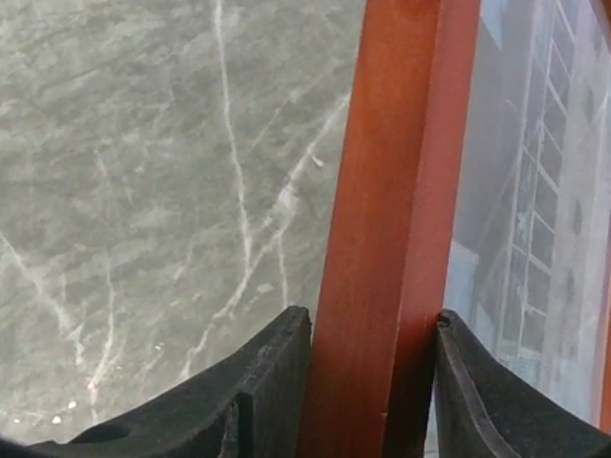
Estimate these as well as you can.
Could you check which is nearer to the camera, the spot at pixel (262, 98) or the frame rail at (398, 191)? The frame rail at (398, 191) is closer to the camera.
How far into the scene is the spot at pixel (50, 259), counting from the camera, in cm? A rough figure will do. 36 centimetres, roughly.
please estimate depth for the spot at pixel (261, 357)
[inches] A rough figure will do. Approximately 4 inches.
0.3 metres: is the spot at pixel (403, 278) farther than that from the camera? No.
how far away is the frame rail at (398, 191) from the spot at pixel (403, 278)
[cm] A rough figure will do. The distance is about 2 centimetres.
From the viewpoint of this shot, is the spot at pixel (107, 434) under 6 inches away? Yes.
